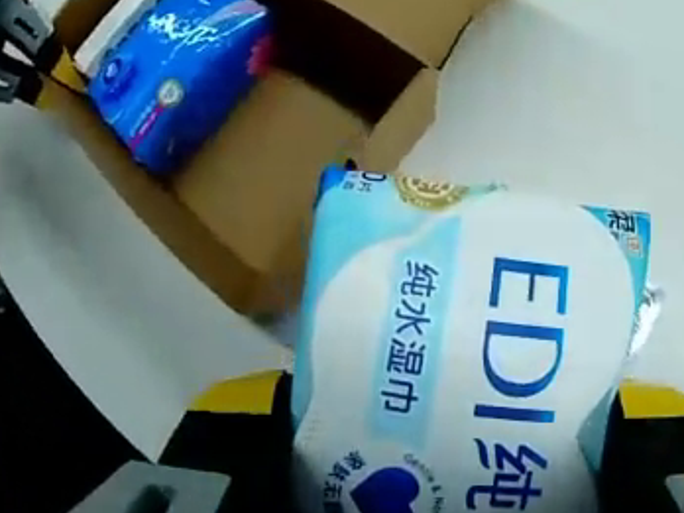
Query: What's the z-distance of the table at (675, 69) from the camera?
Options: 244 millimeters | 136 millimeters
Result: 244 millimeters
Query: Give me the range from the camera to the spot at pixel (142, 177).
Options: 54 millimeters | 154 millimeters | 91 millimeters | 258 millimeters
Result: 258 millimeters
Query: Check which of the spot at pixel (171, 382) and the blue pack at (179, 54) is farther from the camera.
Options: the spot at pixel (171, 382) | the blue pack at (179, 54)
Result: the spot at pixel (171, 382)
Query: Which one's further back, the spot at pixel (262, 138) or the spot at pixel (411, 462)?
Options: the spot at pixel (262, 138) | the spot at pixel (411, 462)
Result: the spot at pixel (262, 138)
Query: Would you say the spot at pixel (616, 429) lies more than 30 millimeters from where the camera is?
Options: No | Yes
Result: Yes
